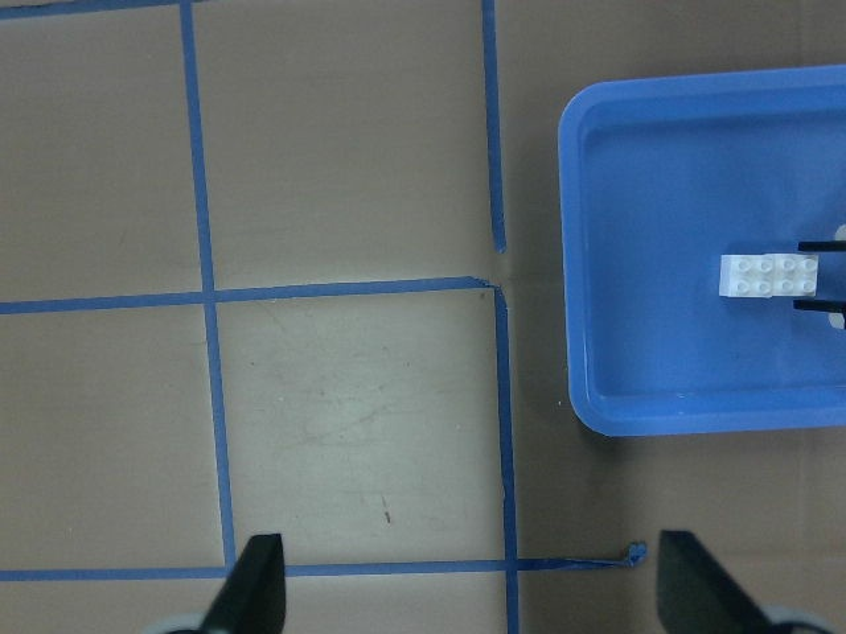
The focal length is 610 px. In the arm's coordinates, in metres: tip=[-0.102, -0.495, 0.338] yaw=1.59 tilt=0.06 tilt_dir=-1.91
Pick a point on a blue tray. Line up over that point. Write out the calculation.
Blue tray: pixel (689, 171)
Where the gripper would land: (465, 352)
Offset right in the picture: about 0.178 m
Offset up in the picture: about 0.144 m
Picture right, in the arm's axes = (cos(yaw), sin(yaw)) = (cos(1.59), sin(1.59)) = (-0.019, 1.000)
Picture up, in the arm's axes = (-sin(yaw), cos(yaw)) = (-1.000, -0.019)
Move = offset right * picture right + offset up * picture up = 0.178 * (-0.019, 1.000) + 0.144 * (-1.000, -0.019) = (-0.147, 0.175) m
Goal = tip + move = (-0.102, -0.495) + (-0.147, 0.175) = (-0.249, -0.320) m
Length of the move = sqrt((-0.147)^2 + 0.175^2) = 0.229 m
Already lined up (within 0.02 m)? 0.229 >= 0.02, so no
